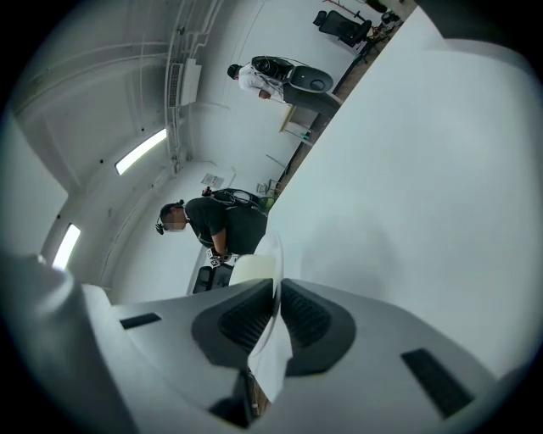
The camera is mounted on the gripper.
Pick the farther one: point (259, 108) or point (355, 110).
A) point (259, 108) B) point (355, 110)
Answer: A
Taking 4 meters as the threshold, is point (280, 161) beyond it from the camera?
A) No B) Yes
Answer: A
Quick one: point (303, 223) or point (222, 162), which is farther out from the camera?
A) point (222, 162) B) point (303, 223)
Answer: A
